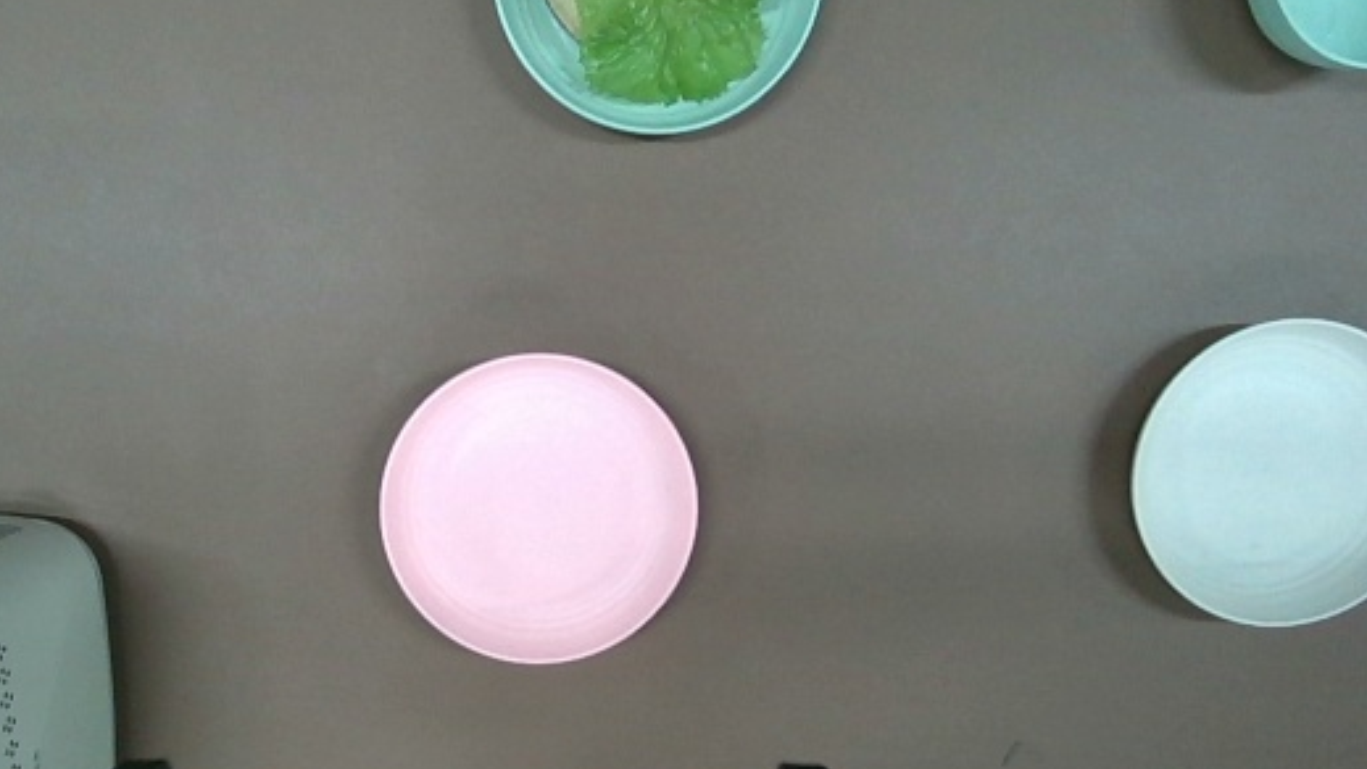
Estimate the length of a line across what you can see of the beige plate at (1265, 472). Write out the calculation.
Real size ~ 19.0 cm
Opposite edges: (1251, 327), (1251, 625)
Size in the image = 625 - 327 = 298 px
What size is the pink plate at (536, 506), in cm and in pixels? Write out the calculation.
Real size ~ 20.1 cm
Opposite edges: (380, 509), (699, 509)
Size in the image = 699 - 380 = 319 px
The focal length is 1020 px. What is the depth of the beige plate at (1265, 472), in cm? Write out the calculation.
Depth = focal length * real size / size in the image = 1020 * 19.0 / 298 = 65.0 cm
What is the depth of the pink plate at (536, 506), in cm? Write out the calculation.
Depth = focal length * real size / size in the image = 1020 * 20.1 / 319 = 64.3 cm
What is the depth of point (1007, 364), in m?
0.66
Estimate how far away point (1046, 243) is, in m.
0.65
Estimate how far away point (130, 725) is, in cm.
67.3
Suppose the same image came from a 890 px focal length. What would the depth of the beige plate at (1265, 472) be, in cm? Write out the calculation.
Depth = focal length * real size / size in the image = 890 * 19.0 / 298 = 56.7 cm
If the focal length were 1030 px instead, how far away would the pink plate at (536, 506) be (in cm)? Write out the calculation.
Depth = focal length * real size / size in the image = 1030 * 20.1 / 319 = 64.9 cm
